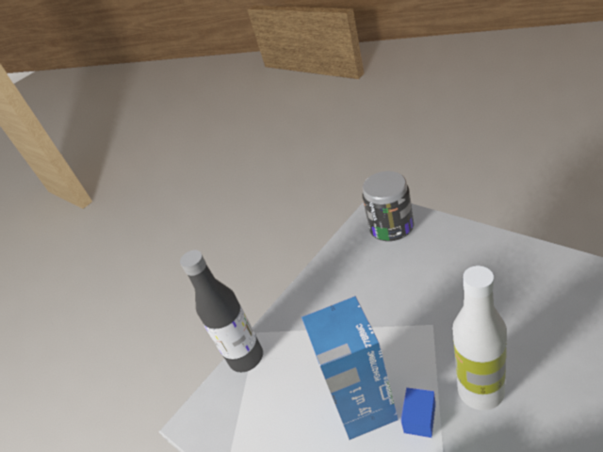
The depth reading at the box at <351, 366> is 58.4 centimetres.
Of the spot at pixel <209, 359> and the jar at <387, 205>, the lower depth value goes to the jar at <387, 205>.
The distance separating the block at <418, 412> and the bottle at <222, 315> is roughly 28.9 centimetres.
